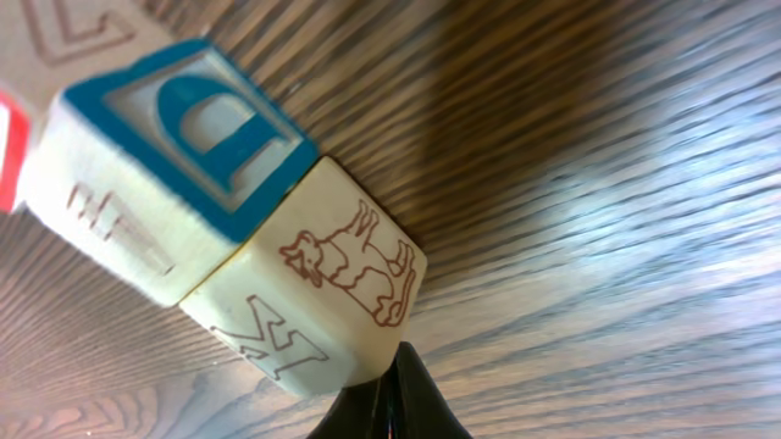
The estimated depth of the red-line drawing @ (x=339, y=257) from the camera is 69 mm.
Between the red-line drawing @ (x=339, y=257) and the animal block @ (x=305, y=300), the distance is 10 mm.
For the animal block @ (x=305, y=300), the width is 36 mm.
